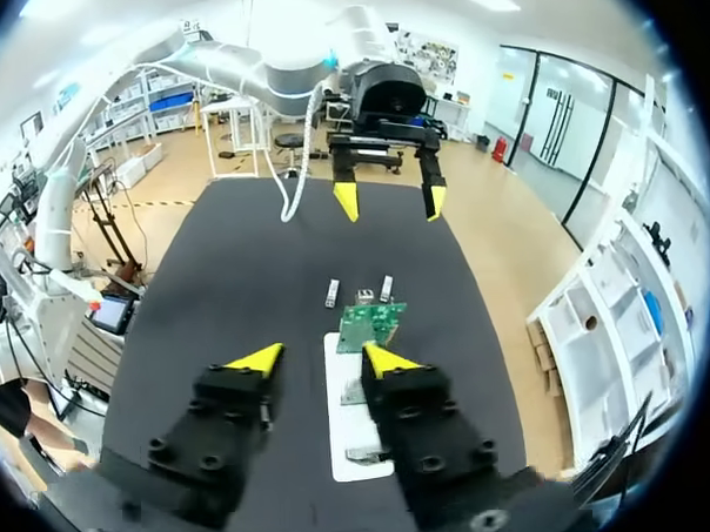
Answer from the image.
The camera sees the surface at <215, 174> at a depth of 2.014 meters.
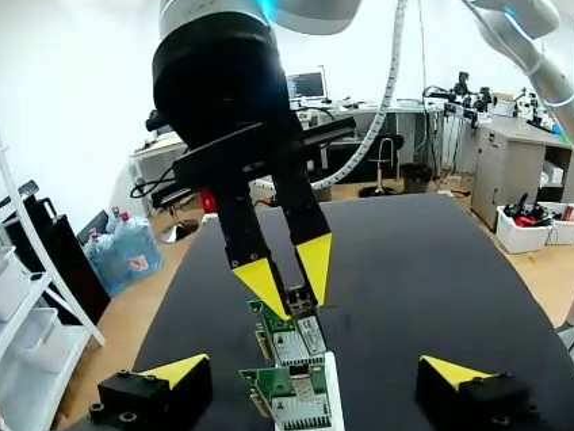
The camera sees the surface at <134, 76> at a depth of 2.536 meters.
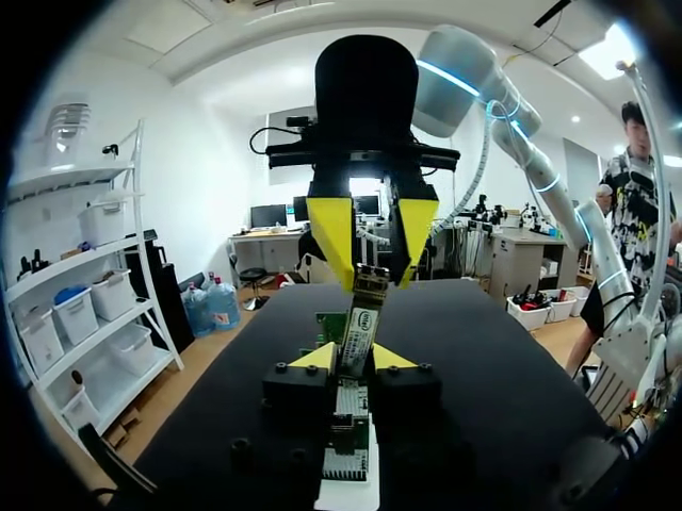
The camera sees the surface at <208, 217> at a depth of 2.199 meters.
